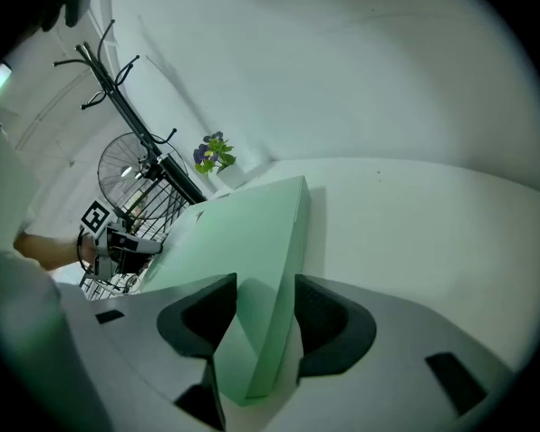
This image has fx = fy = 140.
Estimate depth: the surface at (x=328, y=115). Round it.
about 20 cm

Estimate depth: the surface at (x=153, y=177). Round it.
about 83 cm

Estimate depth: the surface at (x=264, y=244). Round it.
about 12 cm

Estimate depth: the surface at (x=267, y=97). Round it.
about 23 cm

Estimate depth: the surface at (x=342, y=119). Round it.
about 19 cm

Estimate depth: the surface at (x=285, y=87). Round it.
about 20 cm

